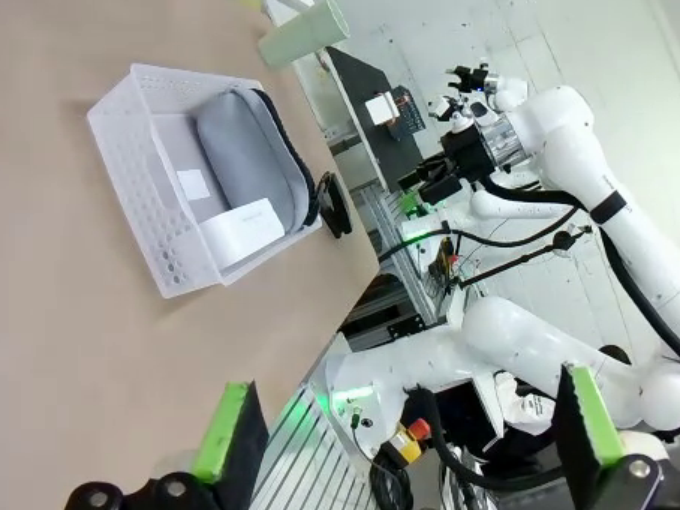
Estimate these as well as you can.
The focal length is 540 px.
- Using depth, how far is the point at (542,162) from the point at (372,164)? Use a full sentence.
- A string stretched from the point at (542,162) to the point at (372,164) would measure 1329 millimeters.
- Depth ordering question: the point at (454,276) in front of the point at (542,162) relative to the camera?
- no
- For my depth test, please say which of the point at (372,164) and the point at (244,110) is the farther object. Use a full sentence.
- Between the point at (244,110) and the point at (372,164), the one that lies farther from the camera is the point at (372,164).
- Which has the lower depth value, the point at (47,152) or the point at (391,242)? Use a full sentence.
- Looking at the point at (47,152) and the point at (391,242), the camera sits closer to the point at (47,152).
